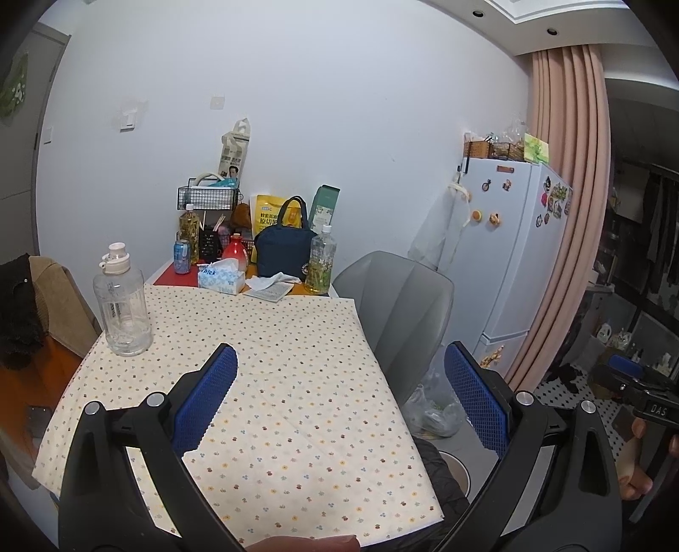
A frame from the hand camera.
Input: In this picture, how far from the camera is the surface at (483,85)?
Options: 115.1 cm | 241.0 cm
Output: 115.1 cm
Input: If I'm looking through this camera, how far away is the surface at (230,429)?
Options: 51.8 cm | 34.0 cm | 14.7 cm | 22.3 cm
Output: 34.0 cm
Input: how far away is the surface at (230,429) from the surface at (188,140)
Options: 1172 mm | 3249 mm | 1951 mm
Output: 1172 mm
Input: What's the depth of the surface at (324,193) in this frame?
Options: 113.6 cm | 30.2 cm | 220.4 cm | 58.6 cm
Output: 113.6 cm
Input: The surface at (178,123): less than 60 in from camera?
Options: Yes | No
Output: Yes
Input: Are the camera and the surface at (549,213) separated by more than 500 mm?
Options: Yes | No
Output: Yes
